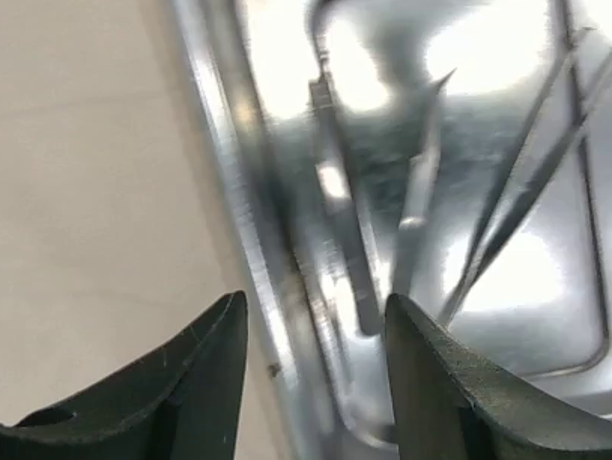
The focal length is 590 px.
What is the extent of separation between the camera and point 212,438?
0.346ft

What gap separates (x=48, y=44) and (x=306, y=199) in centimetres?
11.8

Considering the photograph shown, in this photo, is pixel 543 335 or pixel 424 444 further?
pixel 543 335

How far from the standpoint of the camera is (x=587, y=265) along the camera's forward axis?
0.764ft

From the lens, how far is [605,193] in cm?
22.5

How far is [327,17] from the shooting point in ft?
0.726

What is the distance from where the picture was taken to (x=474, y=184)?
9.06 inches

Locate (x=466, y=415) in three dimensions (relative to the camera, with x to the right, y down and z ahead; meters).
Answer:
(0.021, 0.024, 0.075)

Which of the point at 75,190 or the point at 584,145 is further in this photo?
the point at 75,190

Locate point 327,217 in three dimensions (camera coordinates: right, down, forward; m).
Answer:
(0.009, -0.005, 0.241)

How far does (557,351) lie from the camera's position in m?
0.244

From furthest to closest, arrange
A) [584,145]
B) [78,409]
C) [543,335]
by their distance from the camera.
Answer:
[543,335] > [584,145] > [78,409]

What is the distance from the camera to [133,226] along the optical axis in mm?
250

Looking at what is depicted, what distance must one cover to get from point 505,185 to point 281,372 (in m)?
0.124

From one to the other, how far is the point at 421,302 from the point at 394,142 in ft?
0.223

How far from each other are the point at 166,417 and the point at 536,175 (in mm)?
189

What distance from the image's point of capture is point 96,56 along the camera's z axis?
234mm

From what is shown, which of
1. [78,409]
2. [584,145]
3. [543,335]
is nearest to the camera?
[78,409]

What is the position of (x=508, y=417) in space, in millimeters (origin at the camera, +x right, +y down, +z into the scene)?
(26, 24, 73)

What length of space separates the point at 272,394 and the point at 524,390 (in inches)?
7.54

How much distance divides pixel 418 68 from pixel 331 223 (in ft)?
0.226

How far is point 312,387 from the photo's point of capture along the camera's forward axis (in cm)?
26.3

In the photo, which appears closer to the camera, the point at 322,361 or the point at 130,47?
the point at 130,47
